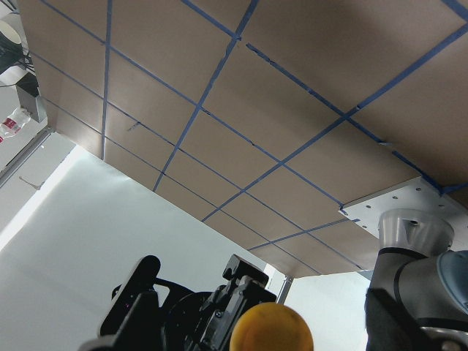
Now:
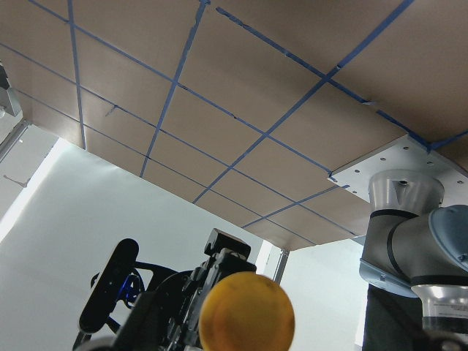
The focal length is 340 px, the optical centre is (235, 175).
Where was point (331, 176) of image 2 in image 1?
[342, 209]
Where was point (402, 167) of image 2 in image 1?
[414, 207]
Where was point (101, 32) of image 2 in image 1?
[134, 55]
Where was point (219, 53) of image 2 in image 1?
[245, 84]
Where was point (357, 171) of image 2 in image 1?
[368, 206]
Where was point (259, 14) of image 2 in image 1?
[287, 53]
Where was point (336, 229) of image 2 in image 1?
[343, 261]
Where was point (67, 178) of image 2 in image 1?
[80, 185]
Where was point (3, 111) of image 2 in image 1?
[28, 117]
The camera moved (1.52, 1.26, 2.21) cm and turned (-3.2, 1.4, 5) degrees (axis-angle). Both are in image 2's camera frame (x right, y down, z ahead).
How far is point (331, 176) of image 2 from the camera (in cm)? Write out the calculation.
In image 1: (342, 209)
Lens distortion: small
Corrected for the turn = (342, 209) rotated by (3.2, -1.4, -5) degrees = (334, 181)
Parallax in y = 181 − 176 = 5 px, too small to triangulate
Estimated depth ≈ 84.9 cm
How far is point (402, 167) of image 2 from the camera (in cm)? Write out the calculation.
In image 1: (414, 207)
Lens distortion: small
Corrected for the turn = (414, 207) rotated by (3.2, -1.4, -5) degrees = (404, 173)
Parallax in y = 173 − 167 = 6 px, too small to triangulate
Estimated depth ≈ 71.2 cm
